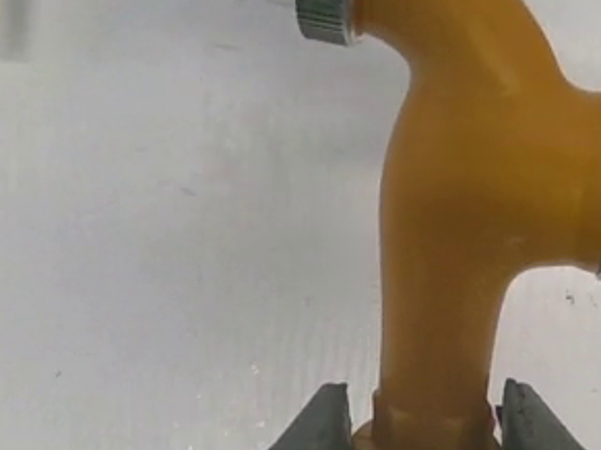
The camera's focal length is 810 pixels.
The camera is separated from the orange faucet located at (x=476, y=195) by 11 centimeters.
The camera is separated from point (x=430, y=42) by 12 centimeters.
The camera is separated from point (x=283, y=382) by 26 centimeters.
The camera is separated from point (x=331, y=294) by 25 centimeters.
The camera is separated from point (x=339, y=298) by 25 centimeters.
